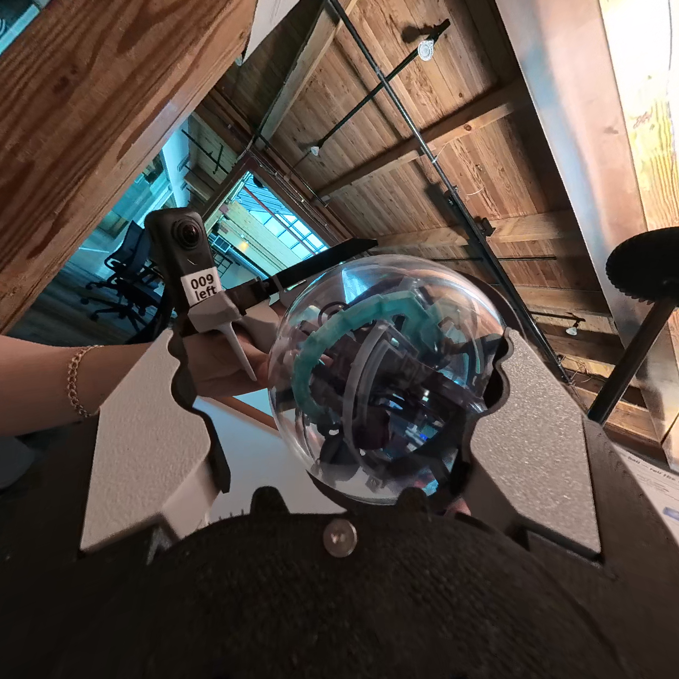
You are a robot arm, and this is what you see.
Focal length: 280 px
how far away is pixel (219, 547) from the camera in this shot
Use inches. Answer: 1.9 in
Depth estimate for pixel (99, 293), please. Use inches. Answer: 139.9 in
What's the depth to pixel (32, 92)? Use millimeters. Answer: 448 mm
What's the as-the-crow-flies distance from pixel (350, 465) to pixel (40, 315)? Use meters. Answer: 3.125 m
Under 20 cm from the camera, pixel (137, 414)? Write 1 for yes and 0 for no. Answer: 1
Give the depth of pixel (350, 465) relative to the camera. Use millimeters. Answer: 135 mm
